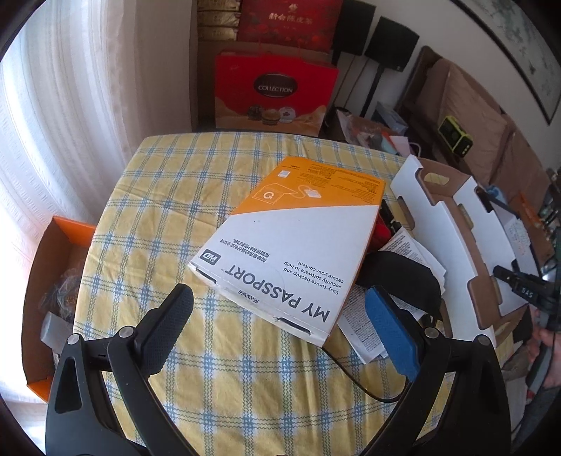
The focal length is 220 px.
| point x=241, y=410 z distance from camera | 11 centimeters |
| point x=420, y=377 z distance from camera | 4 centimeters |
| point x=386, y=146 z distance from camera | 64 centimeters |
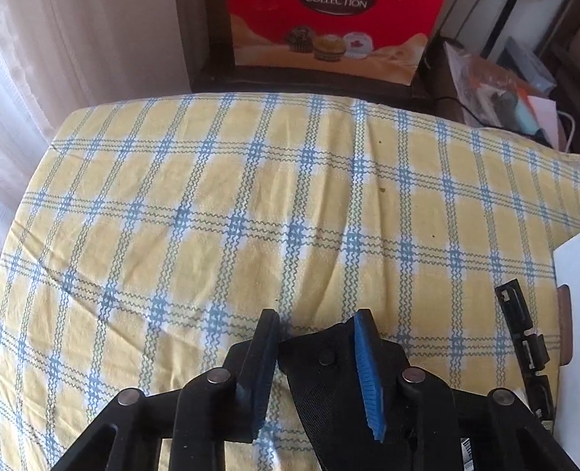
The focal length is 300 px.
| point x=120, y=317 z distance from camera | 12 centimeters |
| point x=306, y=265 z distance from camera | 14 centimeters |
| point x=134, y=252 z distance from camera | 14 centimeters |
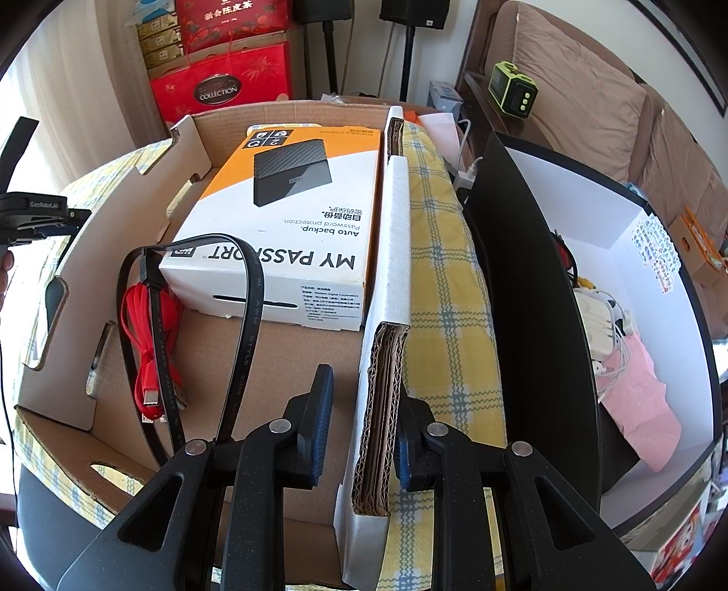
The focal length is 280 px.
| point x=407, y=170 z distance from camera | 12 centimeters |
| point x=570, y=153 z distance from camera | 52 centimeters |
| point x=497, y=308 z distance from camera | 20 centimeters |
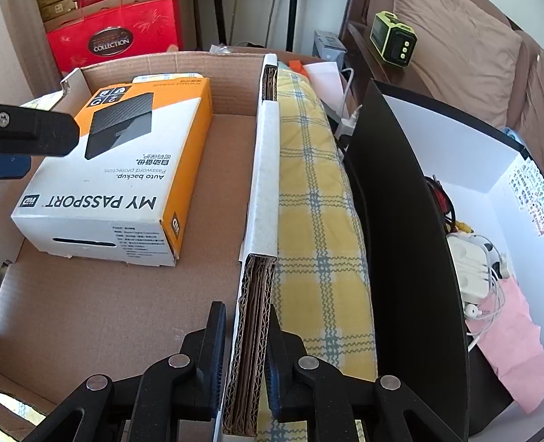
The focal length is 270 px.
| point x=328, y=182 z distance from camera | 19 centimeters |
| point x=260, y=267 z distance from camera | 9 centimeters |
| point x=109, y=130 z distance from camera | 14 centimeters |
